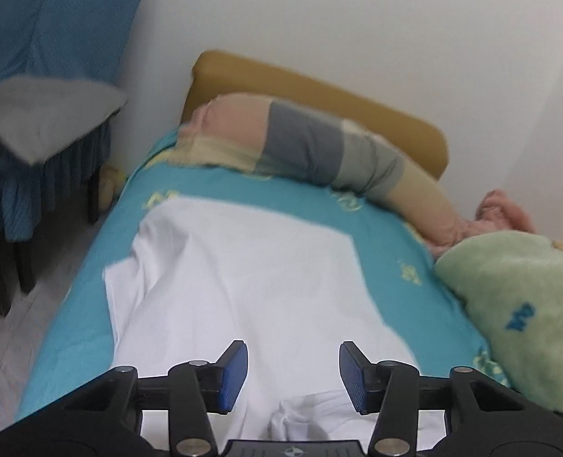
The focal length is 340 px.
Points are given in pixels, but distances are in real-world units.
Checking: how far is point x=456, y=133 from point x=497, y=435?
The distance is about 1245 millimetres.
Point x=311, y=90 vs point x=556, y=380: is the first one farther from the camera?
yes
Point x=288, y=117 — depth?
I'd estimate 659 millimetres.
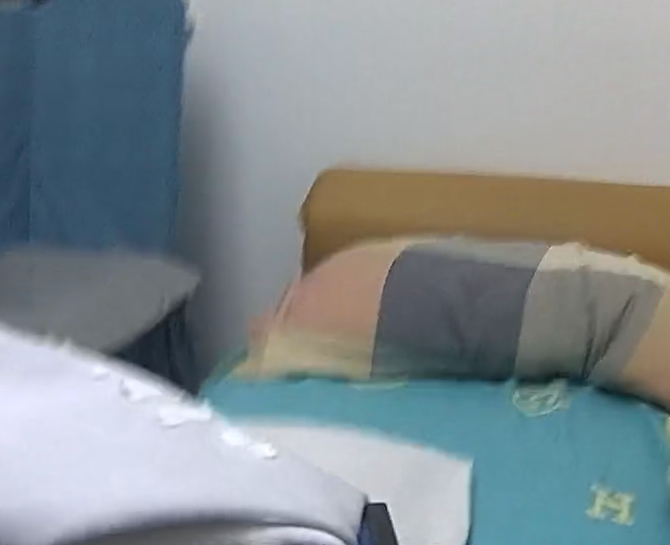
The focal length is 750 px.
Checking: how far is point x=536, y=91 from point x=294, y=35?
The distance is about 435 millimetres.
Point x=294, y=35 — depth?
I'd estimate 1294 millimetres.
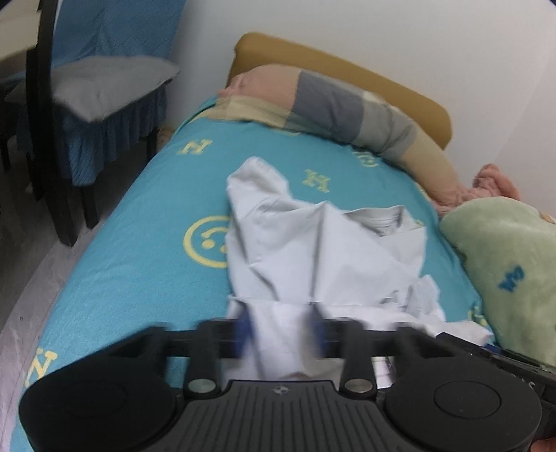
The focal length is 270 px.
Checking: how far is point x=259, y=34 from point x=351, y=296?
The distance is about 881 millimetres.
Point x=351, y=296 — depth?
I'd estimate 211 millimetres.
